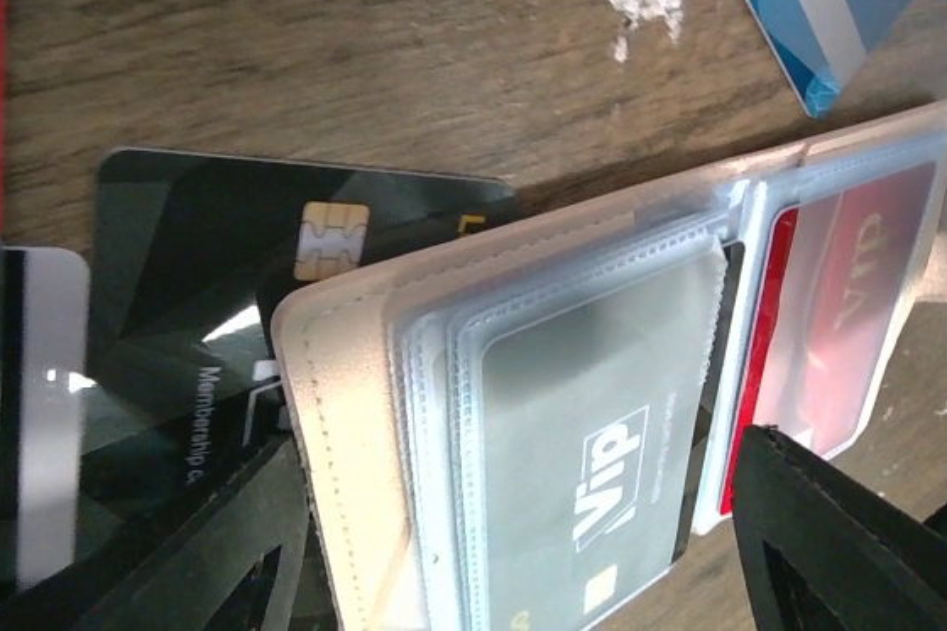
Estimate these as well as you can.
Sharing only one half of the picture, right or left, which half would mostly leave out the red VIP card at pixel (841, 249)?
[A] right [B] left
B
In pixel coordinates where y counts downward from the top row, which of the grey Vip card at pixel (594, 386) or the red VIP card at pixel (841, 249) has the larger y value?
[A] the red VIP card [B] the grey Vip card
B
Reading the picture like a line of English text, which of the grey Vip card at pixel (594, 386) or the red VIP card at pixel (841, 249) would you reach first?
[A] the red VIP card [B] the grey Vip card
B
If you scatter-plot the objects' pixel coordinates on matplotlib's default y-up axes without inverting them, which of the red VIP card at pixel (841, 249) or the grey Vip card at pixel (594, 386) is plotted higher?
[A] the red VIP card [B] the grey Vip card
B
